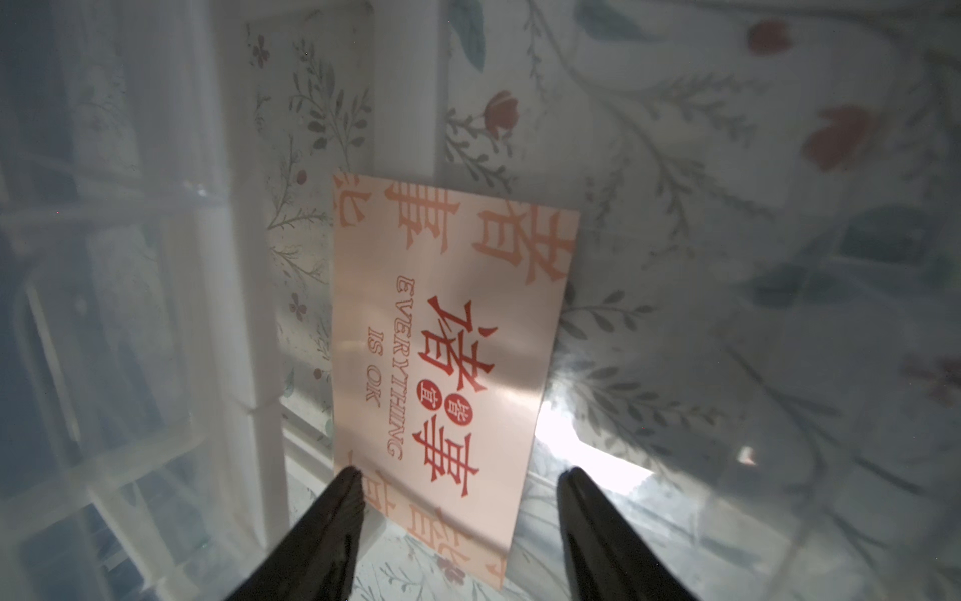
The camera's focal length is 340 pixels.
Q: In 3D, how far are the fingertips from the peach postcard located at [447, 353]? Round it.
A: around 5 centimetres
